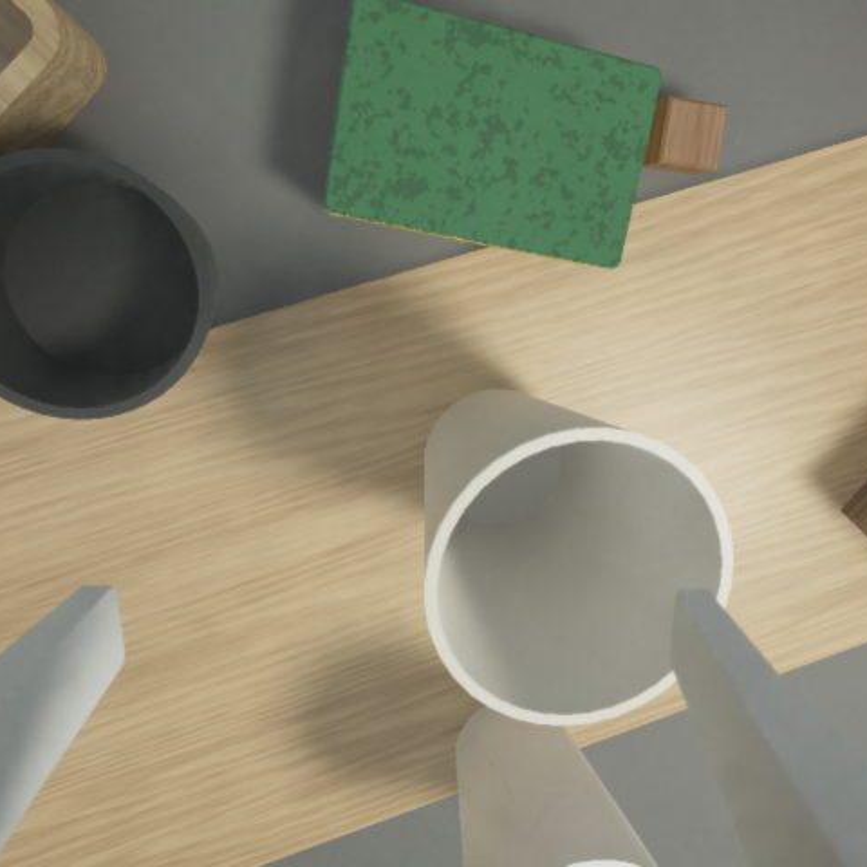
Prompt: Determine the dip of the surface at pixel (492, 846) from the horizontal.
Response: approx. 84 degrees

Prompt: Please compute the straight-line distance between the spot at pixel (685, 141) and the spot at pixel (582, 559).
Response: approx. 5.8 inches

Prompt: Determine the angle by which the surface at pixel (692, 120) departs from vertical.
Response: approx. 90 degrees

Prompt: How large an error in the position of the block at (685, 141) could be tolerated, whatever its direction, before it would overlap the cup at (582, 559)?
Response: approx. 3.5 inches

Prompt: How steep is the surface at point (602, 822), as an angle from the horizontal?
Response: approx. 84 degrees

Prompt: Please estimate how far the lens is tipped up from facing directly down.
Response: approx. 16 degrees

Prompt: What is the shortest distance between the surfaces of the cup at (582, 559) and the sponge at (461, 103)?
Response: approx. 1.8 inches

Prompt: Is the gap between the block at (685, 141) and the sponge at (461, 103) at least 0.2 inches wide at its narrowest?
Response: yes

